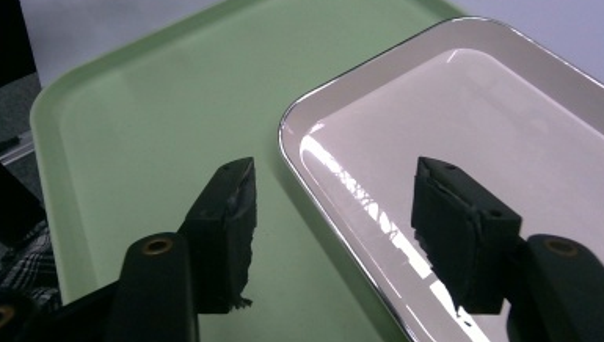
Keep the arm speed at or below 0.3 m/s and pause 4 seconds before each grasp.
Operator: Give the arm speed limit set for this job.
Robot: The arm speed limit is 0.3 m/s.
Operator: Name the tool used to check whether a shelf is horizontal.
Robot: A spirit level
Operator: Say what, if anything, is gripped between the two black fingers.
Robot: Nothing is gripped between the fingers, which are open.
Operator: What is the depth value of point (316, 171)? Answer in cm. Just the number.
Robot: 18.1
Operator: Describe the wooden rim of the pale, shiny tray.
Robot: Its rim is silvery, not wooden.
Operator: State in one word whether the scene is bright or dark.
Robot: Bright
